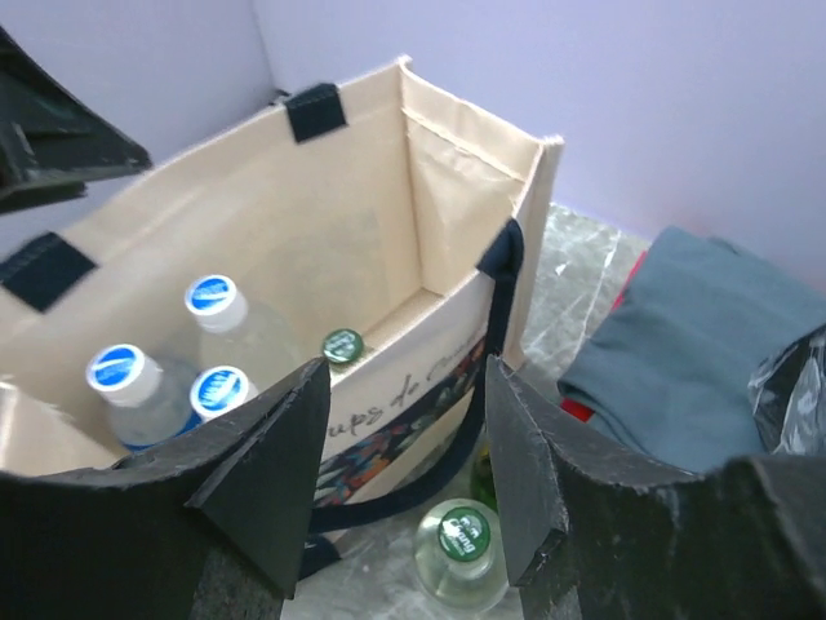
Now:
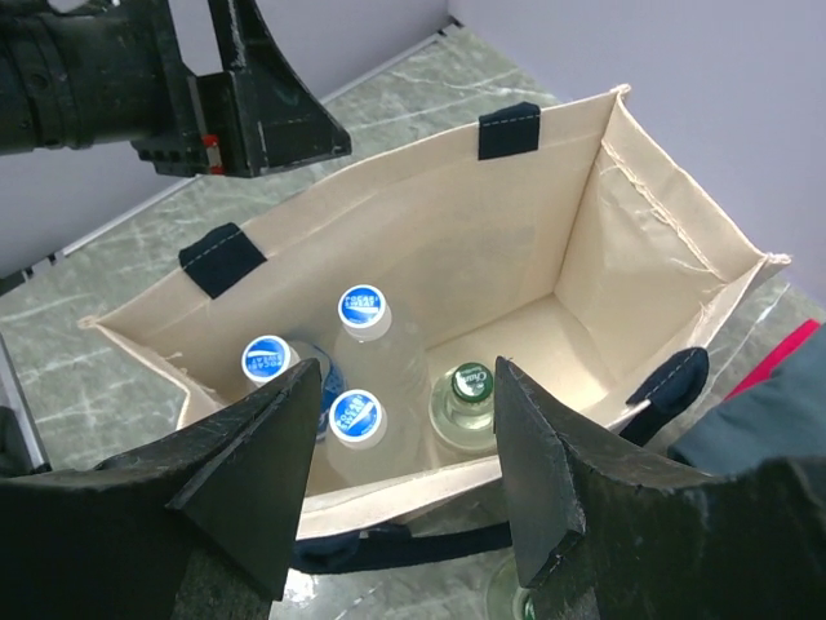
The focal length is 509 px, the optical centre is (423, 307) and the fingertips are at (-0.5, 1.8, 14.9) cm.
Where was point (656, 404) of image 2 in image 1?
[484, 272]
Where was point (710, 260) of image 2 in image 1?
[509, 167]
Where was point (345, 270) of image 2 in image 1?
[193, 274]
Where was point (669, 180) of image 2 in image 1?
[458, 114]
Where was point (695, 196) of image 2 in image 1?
[480, 119]
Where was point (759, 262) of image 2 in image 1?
[540, 149]
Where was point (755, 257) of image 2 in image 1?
[536, 146]
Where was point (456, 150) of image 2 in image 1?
[271, 137]
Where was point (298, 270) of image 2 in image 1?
[138, 276]
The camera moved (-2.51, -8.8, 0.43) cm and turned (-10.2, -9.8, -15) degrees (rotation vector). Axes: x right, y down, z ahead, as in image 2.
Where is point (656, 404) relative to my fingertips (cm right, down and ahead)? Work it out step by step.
Same point in image 1: (484, 272)
Lens distortion: small
Corrected for the turn = (484, 272) rotated by (10.2, 9.8, 15) degrees = (597, 207)
Parallax in y = 207 - 404 = -197 px
Pixels from centre = 207 - 307 = -100 px
Depth = (focal length · move down - pixels from centre · move ahead) / parallax = (509 · (-8.8) - (-100) · 0.43) / (-197) = (-4479.2 - (-43)) / (-197) = -4436.2 / (-197) = 22.5 cm
Right of the camera = (x - centre x) · depth / focal length = (656 - 423) · 22.5 / 509 = 10.3 cm
Down from the camera = (y - centre y) · depth / focal length = (404 - 307) · 22.5 / 509 = 4.3 cm
Offset = (right, down, depth) - fingertips = (10.3, 4.3, 22.5) - (-0.5, 1.8, 14.9) = (10.8, 2.5, 7.6) cm
Between the fingers? no
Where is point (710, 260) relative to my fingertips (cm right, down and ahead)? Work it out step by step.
Same point in image 1: (509, 167)
Lens distortion: small
Corrected for the turn = (509, 167) rotated by (10.2, 9.8, 15) degrees = (661, 97)
Parallax in y = 97 - 260 = -163 px
Pixels from centre = 97 - 307 = -210 px
Depth = (focal length · move down - pixels from centre · move ahead) / parallax = (509 · (-8.8) - (-210) · 0.43) / (-163) = (-4479.2 - (-90.3)) / (-163) = -4388.9 / (-163) = 26.9 cm
Right of the camera ≈ 15.4 cm
Down from the camera ≈ -2.5 cm
Offset = (right, down, depth) - fingertips = (15.4, -2.5, 26.9) - (-0.5, 1.8, 14.9) = (15.9, -4.3, 12.0) cm
Between the fingers? no
